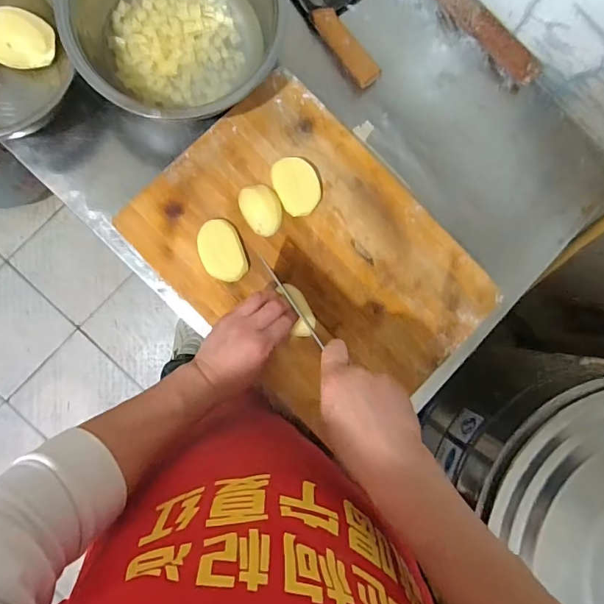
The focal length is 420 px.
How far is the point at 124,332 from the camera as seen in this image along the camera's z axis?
1.31 metres

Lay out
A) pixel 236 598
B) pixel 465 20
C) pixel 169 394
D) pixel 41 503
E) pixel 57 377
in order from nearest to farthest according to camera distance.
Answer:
pixel 236 598 < pixel 41 503 < pixel 169 394 < pixel 465 20 < pixel 57 377

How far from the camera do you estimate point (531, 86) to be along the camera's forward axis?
60.1 cm

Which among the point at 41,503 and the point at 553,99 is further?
the point at 553,99

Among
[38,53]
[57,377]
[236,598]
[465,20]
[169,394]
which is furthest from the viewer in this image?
[57,377]

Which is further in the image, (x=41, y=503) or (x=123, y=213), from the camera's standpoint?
(x=123, y=213)

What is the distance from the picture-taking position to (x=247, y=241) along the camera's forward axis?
21.61 inches

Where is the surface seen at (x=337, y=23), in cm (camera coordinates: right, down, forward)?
(4.6, -37.8, 55.4)

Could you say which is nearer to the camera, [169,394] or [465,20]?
[169,394]

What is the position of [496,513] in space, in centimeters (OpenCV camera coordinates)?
(25.1, 27.2, 58.7)

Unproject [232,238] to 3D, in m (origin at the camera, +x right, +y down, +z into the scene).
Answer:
(-0.091, -0.084, 0.541)

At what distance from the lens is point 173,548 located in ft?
1.06

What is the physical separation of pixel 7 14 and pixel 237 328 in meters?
0.48

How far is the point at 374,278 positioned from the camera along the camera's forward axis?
0.57 m

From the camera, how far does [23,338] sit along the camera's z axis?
128.1 cm

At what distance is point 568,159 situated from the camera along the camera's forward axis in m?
0.63

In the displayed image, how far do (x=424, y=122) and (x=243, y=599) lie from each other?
1.935ft

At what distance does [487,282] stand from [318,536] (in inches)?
15.63

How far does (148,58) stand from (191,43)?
2.40 inches

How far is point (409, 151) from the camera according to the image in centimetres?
60.5

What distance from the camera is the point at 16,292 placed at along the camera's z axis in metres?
1.27

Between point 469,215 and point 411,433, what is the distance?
383mm

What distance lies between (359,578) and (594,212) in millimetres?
584
